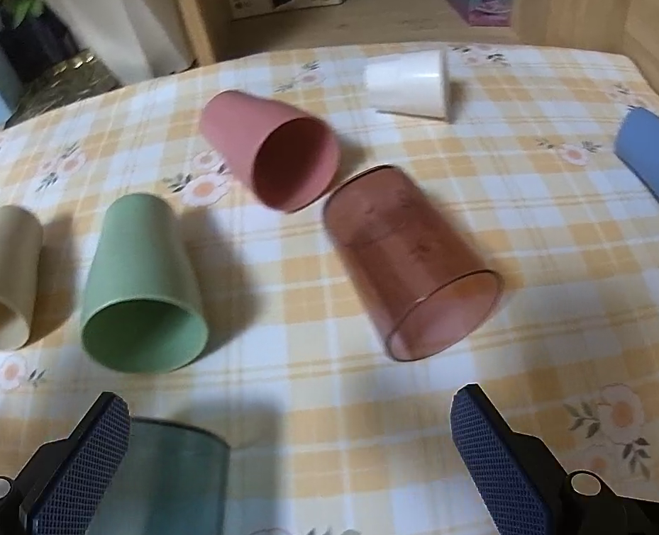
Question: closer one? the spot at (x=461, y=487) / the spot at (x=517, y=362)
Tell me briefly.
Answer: The spot at (x=461, y=487), I think.

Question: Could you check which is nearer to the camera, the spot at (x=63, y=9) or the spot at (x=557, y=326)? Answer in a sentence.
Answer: I'd say the spot at (x=557, y=326).

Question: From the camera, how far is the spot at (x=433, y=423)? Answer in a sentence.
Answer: It's 8.7 inches away.

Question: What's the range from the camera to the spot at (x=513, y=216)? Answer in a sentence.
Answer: It's 11.8 inches away.

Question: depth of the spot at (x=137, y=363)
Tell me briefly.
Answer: About 9.6 inches from the camera.

